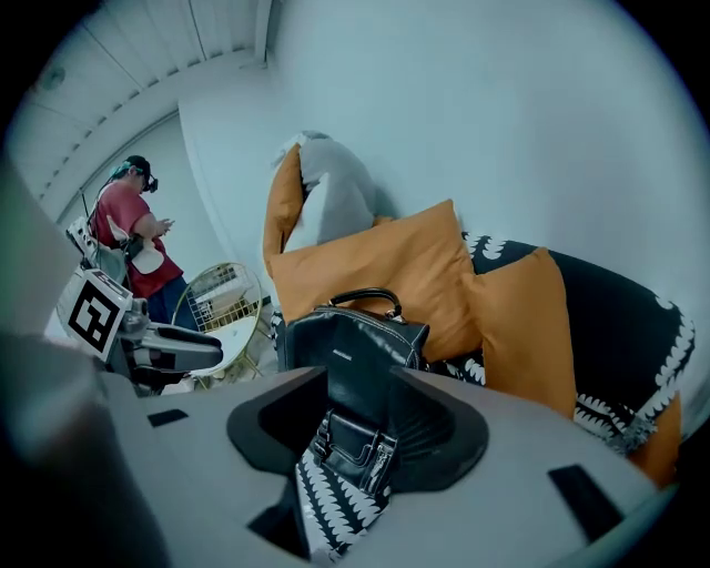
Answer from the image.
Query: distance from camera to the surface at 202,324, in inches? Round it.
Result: 28 in
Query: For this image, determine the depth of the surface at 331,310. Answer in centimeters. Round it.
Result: 27 cm
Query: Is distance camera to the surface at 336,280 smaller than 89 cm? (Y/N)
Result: Y
